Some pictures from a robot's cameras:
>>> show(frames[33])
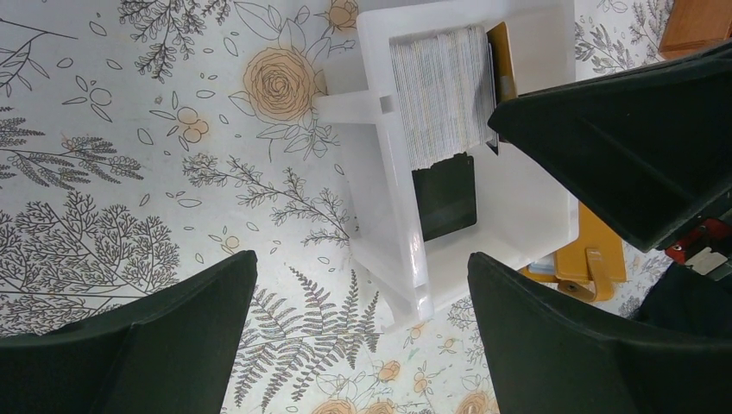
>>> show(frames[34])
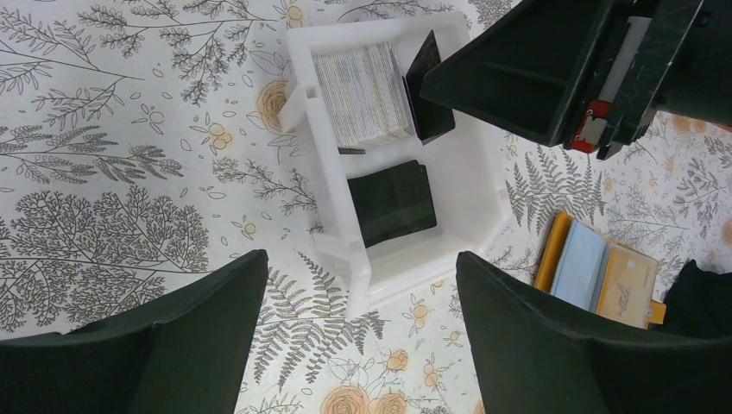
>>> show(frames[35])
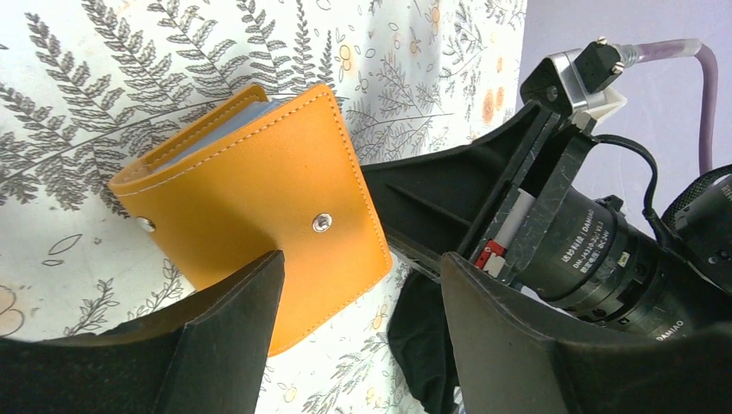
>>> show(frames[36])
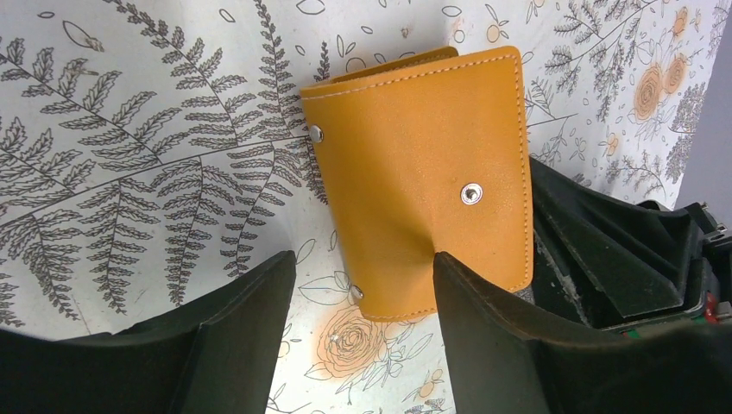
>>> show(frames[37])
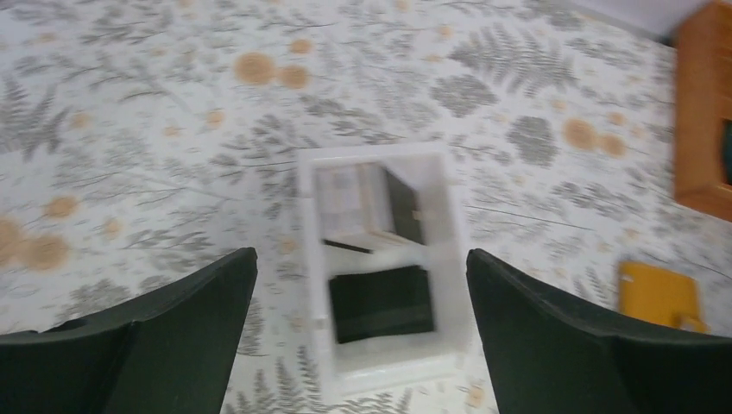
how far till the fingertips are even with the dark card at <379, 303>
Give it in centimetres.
6.2
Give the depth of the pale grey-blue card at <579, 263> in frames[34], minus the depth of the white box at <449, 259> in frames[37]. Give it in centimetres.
7.4
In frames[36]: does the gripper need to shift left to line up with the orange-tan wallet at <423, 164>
no
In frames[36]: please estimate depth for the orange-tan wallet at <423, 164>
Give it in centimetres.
13.4
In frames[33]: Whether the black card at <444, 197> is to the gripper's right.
yes
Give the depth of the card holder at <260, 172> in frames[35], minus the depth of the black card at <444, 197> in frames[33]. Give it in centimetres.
-14.2
